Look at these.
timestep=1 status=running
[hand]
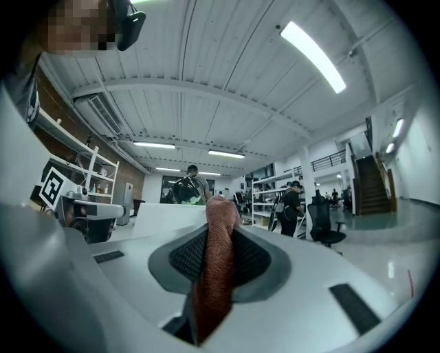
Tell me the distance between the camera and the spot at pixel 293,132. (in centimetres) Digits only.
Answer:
244
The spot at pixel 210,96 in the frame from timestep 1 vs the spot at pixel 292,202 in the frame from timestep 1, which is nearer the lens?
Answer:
spot at pixel 210,96 in the frame from timestep 1
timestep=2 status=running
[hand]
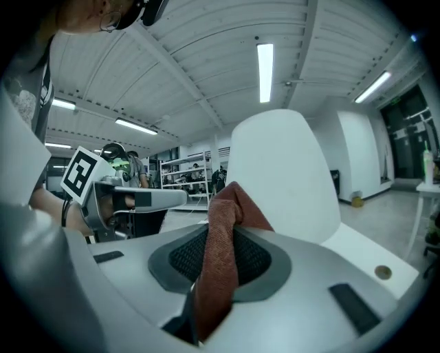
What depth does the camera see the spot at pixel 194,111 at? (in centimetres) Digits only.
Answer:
253
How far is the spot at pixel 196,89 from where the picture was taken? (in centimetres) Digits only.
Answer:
170
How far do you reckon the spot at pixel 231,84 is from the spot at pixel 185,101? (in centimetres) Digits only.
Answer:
111
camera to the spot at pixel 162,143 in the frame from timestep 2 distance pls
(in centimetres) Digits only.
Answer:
402
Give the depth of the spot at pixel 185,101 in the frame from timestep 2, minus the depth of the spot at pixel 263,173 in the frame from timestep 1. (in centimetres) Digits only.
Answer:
-363
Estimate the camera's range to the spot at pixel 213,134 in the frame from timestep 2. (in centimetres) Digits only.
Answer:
348
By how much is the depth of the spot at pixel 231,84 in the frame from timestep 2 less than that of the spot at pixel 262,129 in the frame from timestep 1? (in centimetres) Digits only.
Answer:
80
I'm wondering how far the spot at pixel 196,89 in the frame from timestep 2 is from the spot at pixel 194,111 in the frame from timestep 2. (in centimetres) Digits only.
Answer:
86
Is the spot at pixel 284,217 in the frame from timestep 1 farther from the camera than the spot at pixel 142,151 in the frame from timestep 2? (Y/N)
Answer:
N
